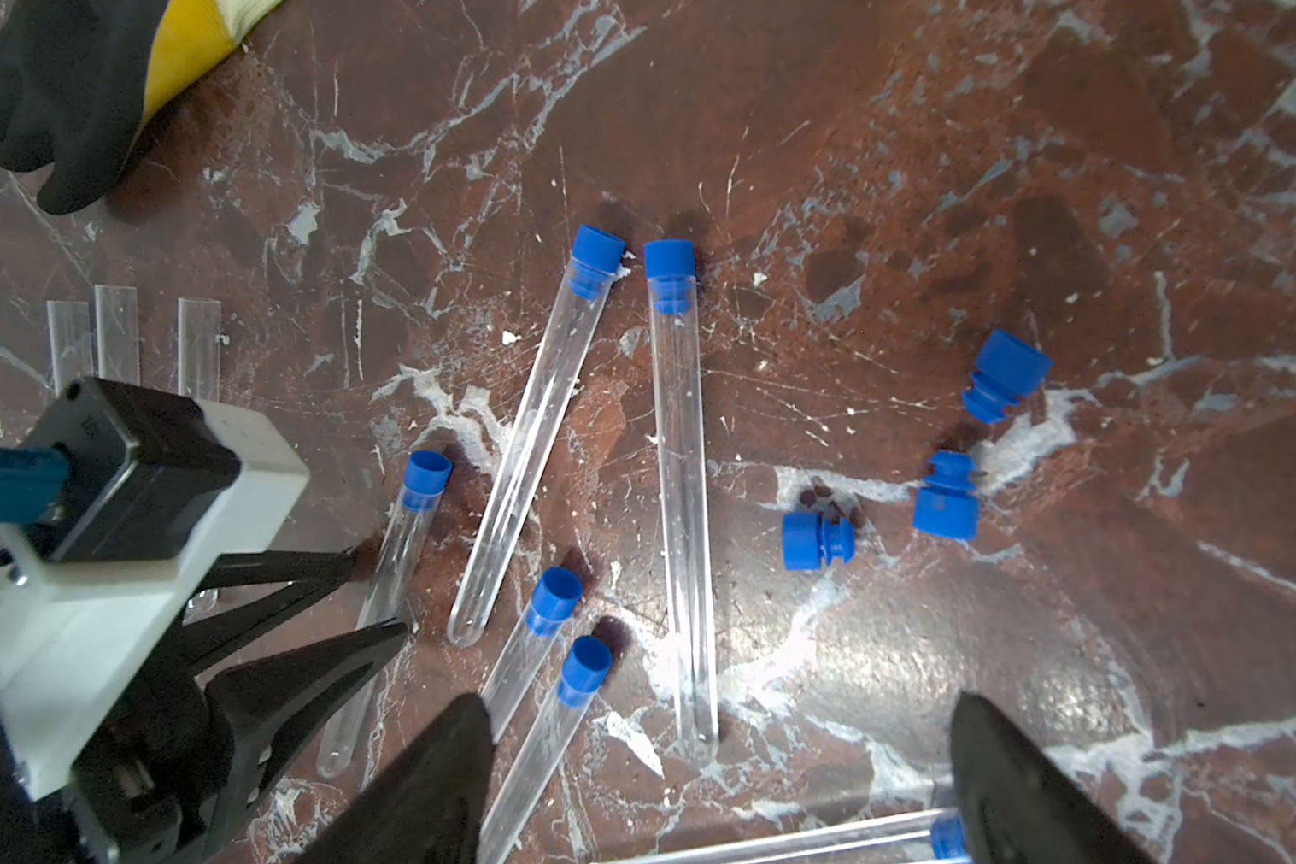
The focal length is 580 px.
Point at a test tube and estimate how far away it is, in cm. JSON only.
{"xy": [595, 260], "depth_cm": 18.4}
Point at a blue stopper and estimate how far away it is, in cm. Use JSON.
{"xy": [1011, 370], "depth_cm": 14.3}
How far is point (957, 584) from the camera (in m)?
0.165
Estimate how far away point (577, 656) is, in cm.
20.2
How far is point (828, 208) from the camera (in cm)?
16.9
